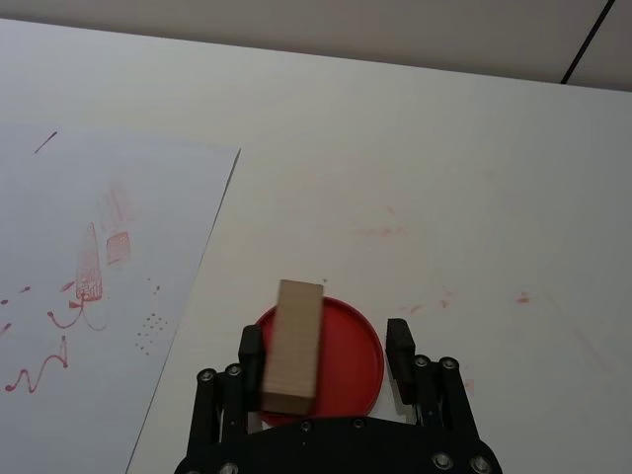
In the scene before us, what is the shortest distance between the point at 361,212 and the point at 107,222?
146mm

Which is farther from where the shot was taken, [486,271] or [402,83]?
[402,83]

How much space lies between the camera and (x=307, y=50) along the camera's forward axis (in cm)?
36.3

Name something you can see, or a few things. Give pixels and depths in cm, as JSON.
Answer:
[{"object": "tabletop", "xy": [453, 238], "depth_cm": 22.5}, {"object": "stamp", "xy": [295, 345], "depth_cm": 15.9}]

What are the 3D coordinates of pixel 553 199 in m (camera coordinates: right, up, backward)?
(0.148, 0.023, -0.241)

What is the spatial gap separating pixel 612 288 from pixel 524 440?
0.104 m

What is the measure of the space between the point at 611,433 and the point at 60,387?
25.6cm

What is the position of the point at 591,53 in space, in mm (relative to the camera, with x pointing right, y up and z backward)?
(239, 160, -336)

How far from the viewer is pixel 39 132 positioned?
0.811 ft

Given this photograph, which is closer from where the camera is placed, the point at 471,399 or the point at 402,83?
the point at 471,399

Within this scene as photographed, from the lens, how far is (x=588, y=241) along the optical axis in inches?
9.01

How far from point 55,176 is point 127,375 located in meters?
0.134

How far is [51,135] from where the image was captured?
0.247m

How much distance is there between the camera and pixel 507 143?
0.860ft

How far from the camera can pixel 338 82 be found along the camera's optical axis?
0.289 m

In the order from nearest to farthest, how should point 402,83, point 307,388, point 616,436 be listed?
point 307,388, point 616,436, point 402,83

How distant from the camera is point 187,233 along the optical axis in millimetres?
218

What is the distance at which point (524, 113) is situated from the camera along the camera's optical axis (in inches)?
10.98
